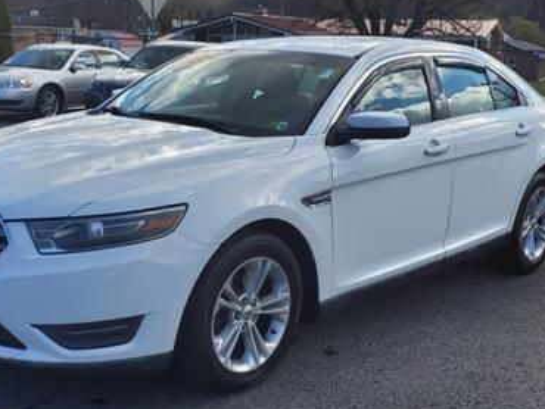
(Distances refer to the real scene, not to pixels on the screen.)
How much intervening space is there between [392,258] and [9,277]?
219 centimetres

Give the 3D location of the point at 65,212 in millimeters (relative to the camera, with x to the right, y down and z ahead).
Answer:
(-829, 32, 3023)

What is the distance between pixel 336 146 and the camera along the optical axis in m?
3.98

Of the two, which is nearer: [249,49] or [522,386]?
[522,386]

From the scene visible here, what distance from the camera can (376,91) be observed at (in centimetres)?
436

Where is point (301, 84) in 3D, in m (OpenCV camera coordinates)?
(0.16, -0.67, 4.31)

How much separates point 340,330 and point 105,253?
6.40ft

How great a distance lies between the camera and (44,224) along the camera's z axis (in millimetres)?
3017

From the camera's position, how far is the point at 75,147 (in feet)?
12.0

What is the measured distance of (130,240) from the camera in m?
3.07

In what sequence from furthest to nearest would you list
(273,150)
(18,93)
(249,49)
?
(18,93), (249,49), (273,150)

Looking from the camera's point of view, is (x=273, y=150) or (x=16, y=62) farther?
(x=16, y=62)

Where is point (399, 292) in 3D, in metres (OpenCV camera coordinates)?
(0.87, 0.60, 5.29)

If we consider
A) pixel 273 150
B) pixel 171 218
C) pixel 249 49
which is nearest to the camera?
pixel 171 218

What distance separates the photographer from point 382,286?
4.30 meters

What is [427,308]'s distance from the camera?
4995 mm

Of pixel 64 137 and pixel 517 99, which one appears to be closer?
pixel 64 137

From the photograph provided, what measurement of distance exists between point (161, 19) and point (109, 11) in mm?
19784

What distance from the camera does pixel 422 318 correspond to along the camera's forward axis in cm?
480

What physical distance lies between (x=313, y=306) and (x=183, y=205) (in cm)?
105

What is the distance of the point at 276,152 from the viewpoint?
3717 millimetres

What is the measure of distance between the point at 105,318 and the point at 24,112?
13.6 m

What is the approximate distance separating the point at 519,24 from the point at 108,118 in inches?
2515
